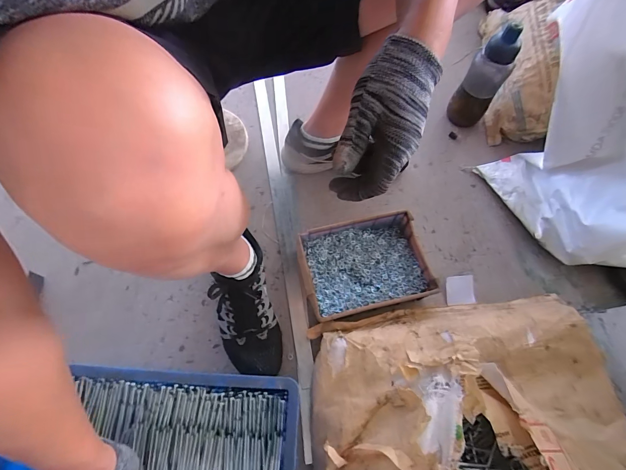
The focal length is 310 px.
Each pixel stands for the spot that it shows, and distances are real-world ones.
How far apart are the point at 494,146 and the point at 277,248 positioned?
620 millimetres

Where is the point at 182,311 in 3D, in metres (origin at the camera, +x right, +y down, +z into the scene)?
(-0.256, 0.151, 0.607)

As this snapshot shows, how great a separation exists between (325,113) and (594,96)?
454 millimetres

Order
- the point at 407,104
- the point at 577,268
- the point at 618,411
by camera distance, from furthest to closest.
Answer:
the point at 577,268 → the point at 618,411 → the point at 407,104

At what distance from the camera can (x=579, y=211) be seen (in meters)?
0.57

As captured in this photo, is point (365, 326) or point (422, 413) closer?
point (422, 413)

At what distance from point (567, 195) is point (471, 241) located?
0.627 feet

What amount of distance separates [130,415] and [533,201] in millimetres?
881

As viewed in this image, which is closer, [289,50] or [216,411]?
[289,50]

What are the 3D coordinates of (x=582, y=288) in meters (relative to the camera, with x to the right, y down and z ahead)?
(0.572, 0.113, 0.655)

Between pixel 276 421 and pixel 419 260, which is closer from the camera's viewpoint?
pixel 276 421

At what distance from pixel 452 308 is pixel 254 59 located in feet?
1.74

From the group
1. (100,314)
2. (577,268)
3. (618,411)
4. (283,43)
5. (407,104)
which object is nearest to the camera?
(407,104)

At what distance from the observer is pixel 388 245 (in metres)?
0.64

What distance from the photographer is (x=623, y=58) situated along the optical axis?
48.2 cm

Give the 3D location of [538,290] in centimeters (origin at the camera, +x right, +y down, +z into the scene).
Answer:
(46.0, 11.2, 63.0)

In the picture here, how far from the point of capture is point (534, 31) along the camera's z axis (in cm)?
76.8

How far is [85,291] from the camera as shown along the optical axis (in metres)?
0.63

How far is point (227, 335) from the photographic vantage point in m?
0.55

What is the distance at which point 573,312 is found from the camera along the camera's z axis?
0.53m

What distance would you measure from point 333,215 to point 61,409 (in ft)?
1.74

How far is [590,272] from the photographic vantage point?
672 millimetres

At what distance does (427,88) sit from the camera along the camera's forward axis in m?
0.27
